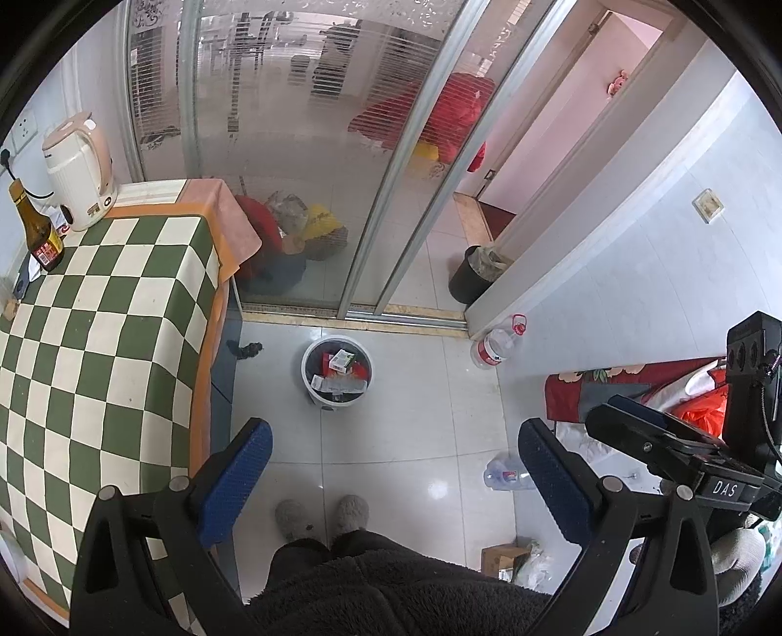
The plastic bottle @ (495,347) is approximately 150 mm in width.
distance from the cardboard box @ (498,557) to the plastic bottle @ (495,347) is roughly 983 mm
Relative to the camera, the cardboard box @ (498,557) sits at a depth of 964 mm.
